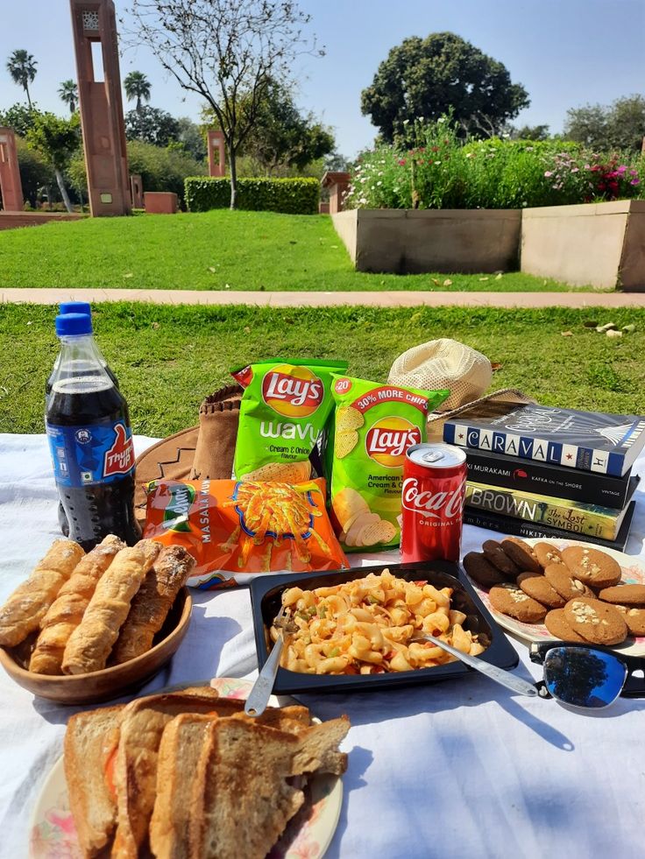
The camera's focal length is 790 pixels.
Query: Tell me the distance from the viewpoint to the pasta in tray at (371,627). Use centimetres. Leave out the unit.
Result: 64.2
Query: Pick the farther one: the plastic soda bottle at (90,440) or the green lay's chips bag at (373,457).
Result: green lay's chips bag
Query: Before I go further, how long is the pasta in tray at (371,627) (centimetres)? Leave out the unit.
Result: 17.1
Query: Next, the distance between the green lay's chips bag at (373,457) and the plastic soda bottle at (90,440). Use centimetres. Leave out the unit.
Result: 30.0
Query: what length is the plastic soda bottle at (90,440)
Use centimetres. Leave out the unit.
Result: 21.8
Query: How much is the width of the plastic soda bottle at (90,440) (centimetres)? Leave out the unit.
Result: 7.8
